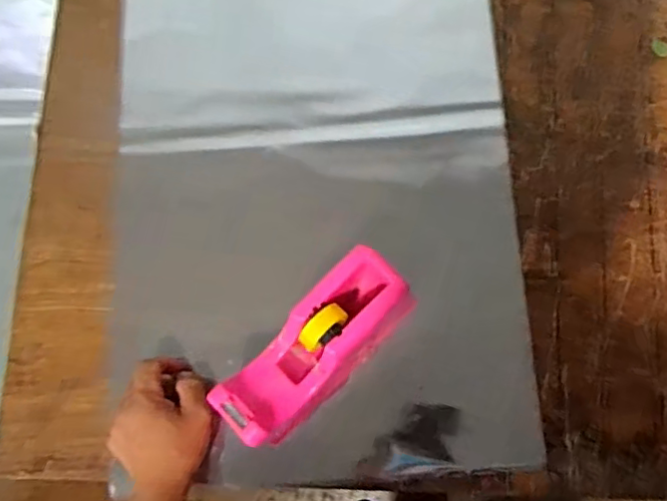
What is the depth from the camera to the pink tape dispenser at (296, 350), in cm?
57.1
